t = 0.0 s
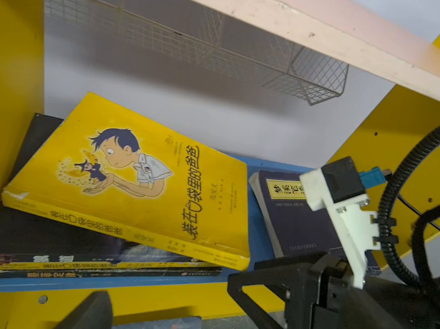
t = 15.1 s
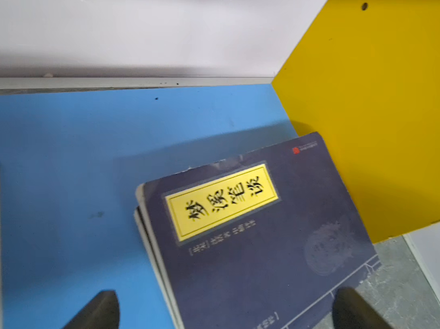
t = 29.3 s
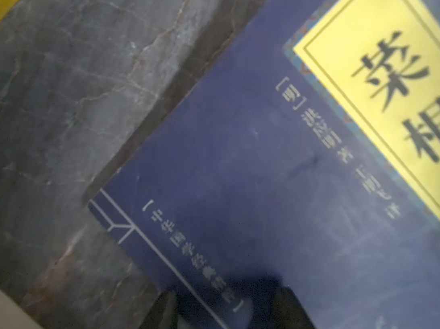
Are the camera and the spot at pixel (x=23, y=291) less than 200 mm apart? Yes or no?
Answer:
Yes.
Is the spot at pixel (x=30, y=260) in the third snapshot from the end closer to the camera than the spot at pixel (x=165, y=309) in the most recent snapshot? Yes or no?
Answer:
No.
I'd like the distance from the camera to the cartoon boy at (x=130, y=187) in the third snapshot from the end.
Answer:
~263 mm.
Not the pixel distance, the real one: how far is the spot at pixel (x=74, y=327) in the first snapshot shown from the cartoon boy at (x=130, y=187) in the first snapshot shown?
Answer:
~193 mm.
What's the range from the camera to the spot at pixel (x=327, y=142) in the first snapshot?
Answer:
~762 mm.
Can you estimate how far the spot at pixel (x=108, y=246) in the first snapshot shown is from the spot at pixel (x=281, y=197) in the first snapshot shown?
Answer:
~256 mm.
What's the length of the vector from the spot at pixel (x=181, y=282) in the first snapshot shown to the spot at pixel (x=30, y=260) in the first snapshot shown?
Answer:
~146 mm.
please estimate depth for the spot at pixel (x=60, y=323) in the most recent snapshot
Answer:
~107 mm.
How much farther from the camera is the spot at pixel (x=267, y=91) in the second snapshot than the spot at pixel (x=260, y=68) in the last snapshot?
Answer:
234 mm.
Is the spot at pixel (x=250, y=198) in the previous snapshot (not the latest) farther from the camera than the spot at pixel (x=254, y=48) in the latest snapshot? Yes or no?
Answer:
Yes.
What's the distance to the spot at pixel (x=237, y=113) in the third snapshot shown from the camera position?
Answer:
~91 mm.
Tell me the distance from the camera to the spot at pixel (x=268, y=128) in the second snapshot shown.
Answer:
~295 mm.
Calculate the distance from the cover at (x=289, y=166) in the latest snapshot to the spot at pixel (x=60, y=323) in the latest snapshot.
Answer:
~103 mm.
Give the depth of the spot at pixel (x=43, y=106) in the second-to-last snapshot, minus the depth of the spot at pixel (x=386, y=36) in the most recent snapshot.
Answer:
135 mm.
